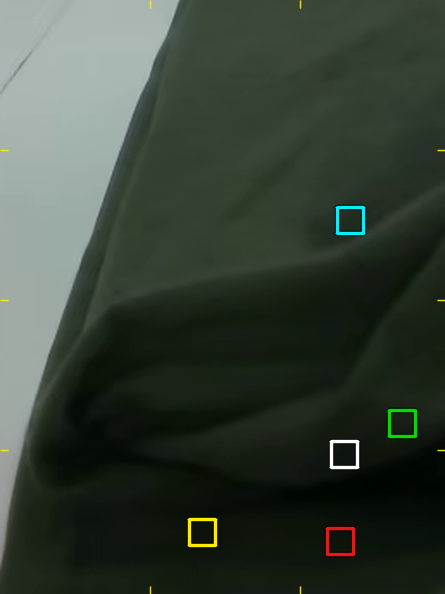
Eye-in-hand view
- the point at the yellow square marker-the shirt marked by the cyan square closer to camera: the point at the yellow square marker
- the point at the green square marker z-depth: 23.7 centimetres
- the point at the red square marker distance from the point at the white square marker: 1.9 centimetres
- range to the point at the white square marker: 24.1 centimetres
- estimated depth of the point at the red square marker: 23.5 centimetres
